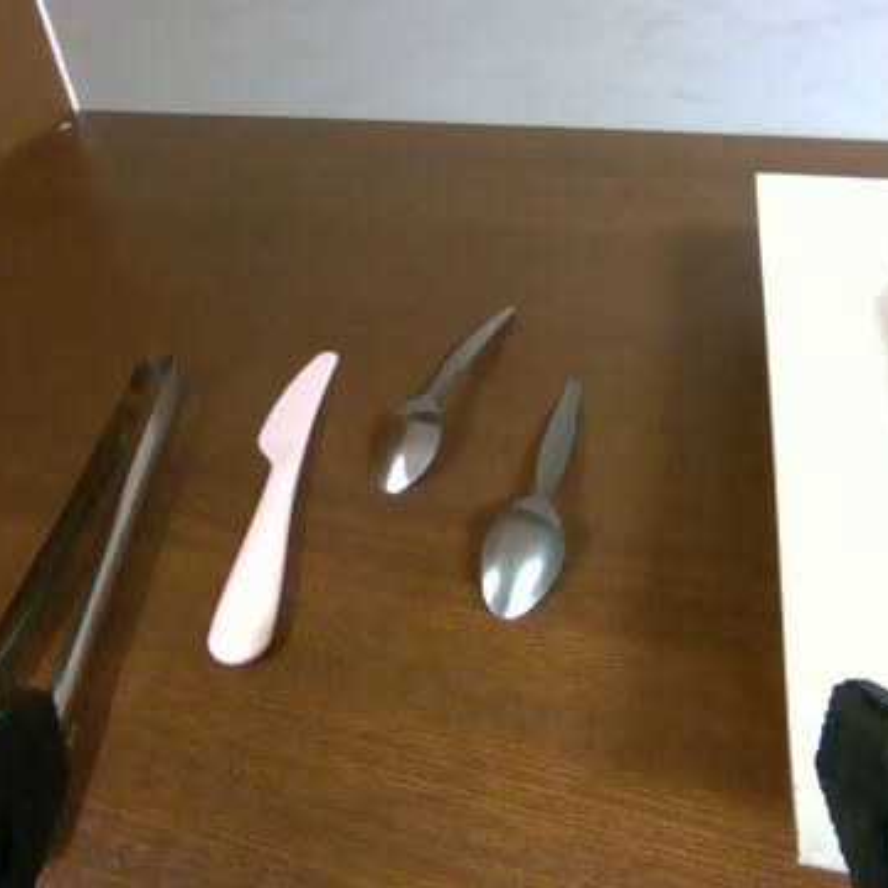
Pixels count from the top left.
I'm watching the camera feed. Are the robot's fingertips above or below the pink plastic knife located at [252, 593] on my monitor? Below.
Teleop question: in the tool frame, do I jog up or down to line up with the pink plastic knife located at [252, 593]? Down.
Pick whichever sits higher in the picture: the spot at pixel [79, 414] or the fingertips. The spot at pixel [79, 414].
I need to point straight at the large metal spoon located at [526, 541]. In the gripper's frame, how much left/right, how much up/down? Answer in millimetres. Right by 27 millimetres, down by 78 millimetres.
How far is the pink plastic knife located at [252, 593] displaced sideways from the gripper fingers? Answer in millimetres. Left by 68 millimetres.
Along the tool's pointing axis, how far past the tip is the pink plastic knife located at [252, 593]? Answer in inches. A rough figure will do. 6 inches.
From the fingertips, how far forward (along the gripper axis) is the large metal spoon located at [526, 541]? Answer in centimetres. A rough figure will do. 16 centimetres.
